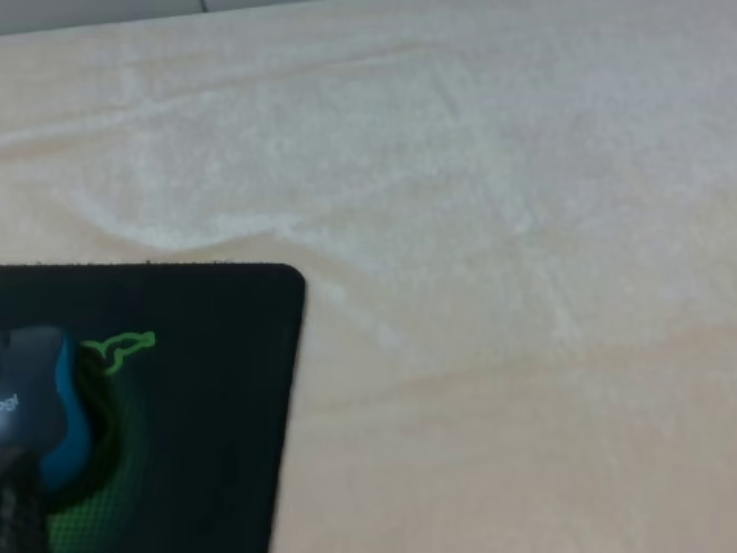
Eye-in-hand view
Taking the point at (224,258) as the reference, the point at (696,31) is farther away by 0.103 m.
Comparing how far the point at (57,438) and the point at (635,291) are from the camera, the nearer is the point at (57,438).
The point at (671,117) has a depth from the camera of 0.552 m.
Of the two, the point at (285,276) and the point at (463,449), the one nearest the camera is the point at (463,449).
